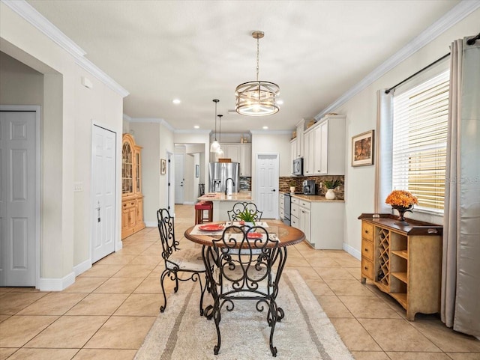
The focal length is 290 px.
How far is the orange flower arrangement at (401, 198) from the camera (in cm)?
287.3
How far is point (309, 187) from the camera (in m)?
6.668
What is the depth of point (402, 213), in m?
2.934
